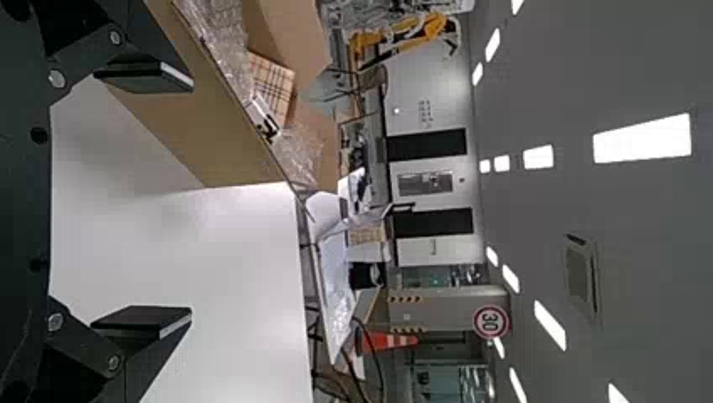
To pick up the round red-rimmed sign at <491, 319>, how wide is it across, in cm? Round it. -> Approximately 44 cm.
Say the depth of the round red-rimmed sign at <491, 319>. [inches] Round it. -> 189 in from the camera.
